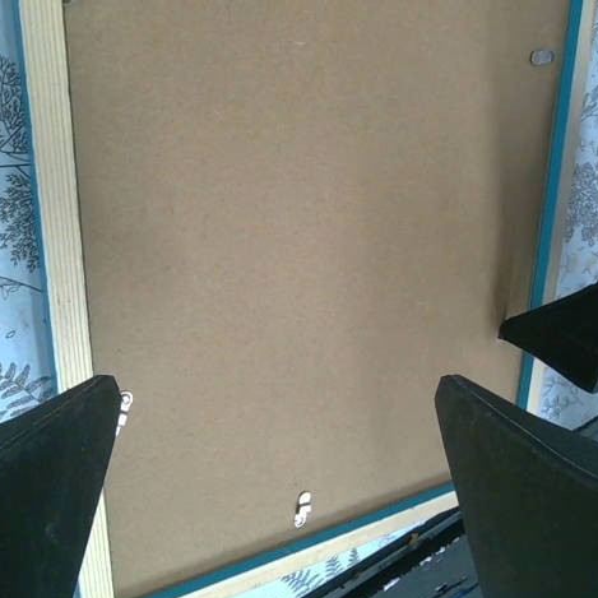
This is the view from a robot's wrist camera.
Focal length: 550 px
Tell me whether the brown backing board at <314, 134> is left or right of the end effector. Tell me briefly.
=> From what I can see, right.
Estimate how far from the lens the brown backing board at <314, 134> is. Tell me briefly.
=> Around 0.284m.
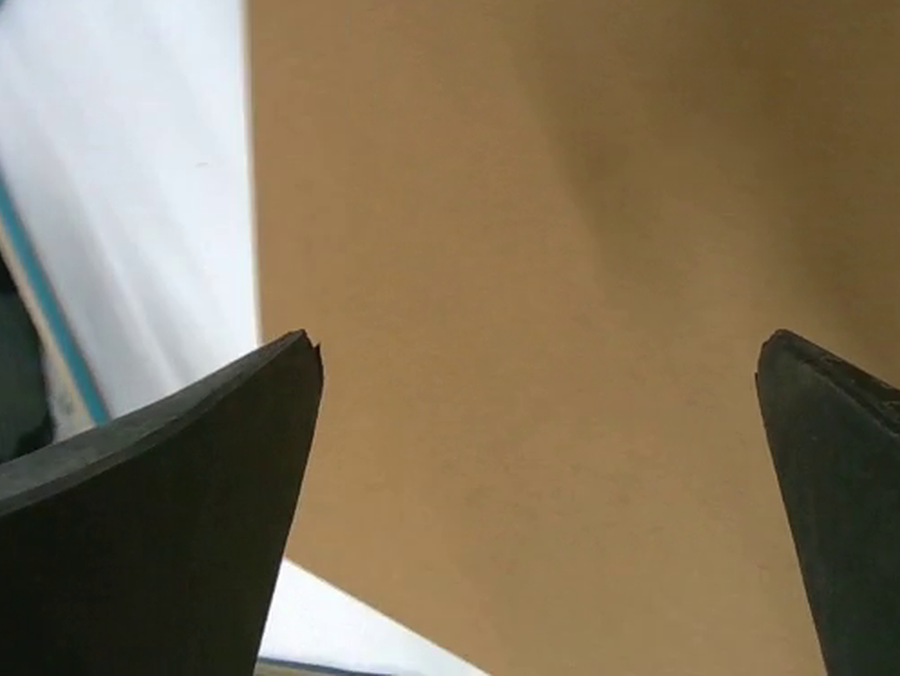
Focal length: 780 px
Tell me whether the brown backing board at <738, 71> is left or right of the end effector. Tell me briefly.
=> From what I can see, right.
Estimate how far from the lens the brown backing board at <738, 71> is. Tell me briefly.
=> Around 0.209m.
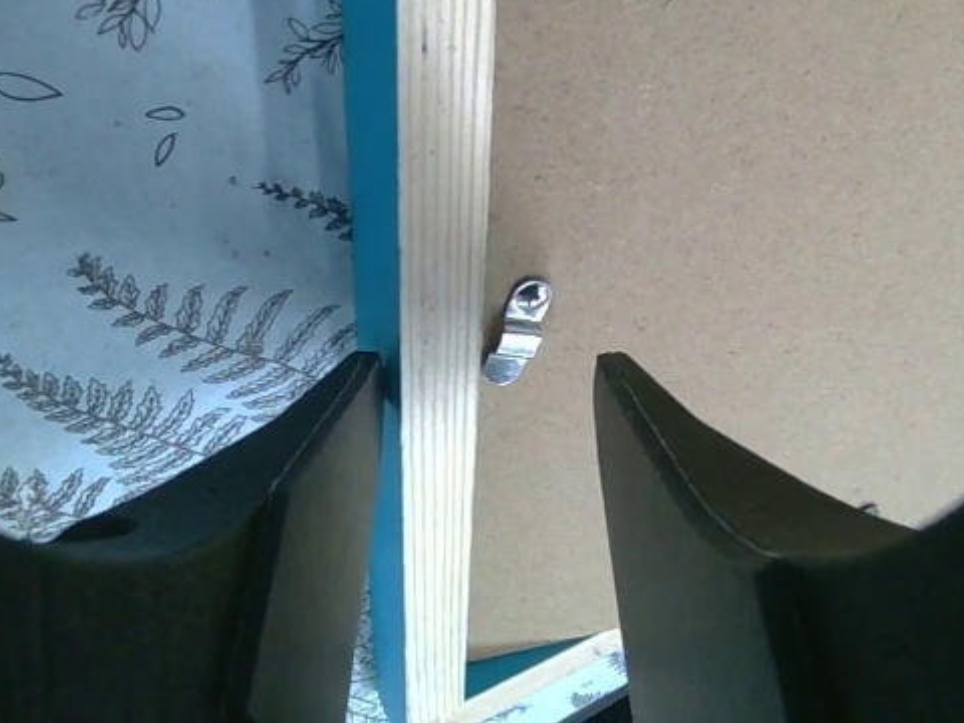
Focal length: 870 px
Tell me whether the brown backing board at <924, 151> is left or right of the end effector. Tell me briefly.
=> From what I can see, right.
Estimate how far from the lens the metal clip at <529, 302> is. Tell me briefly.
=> Around 0.171m.
